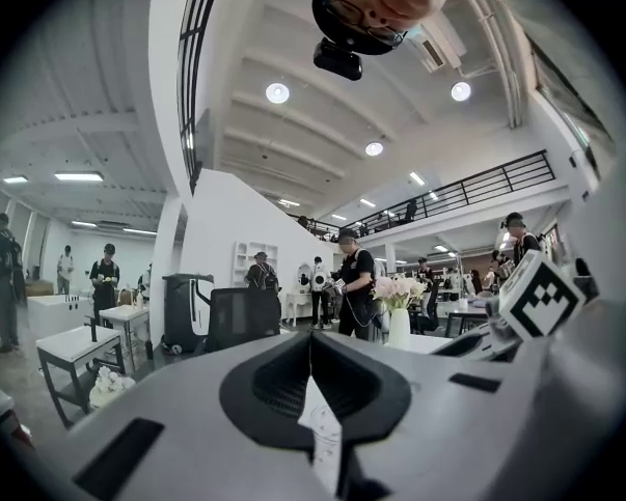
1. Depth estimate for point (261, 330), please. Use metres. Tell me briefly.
The picture puts point (261, 330) at a depth of 0.97 m.
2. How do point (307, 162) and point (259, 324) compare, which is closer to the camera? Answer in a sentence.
Weighing point (307, 162) against point (259, 324) for camera distance, the nearer is point (259, 324).
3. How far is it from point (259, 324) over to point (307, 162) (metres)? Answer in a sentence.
Measured in 3D, the distance from point (259, 324) to point (307, 162) is 7.17 m.
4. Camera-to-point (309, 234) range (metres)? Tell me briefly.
The picture puts point (309, 234) at a depth of 4.78 m.
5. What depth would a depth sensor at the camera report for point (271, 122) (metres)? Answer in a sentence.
In this image, the depth of point (271, 122) is roughly 4.73 m.
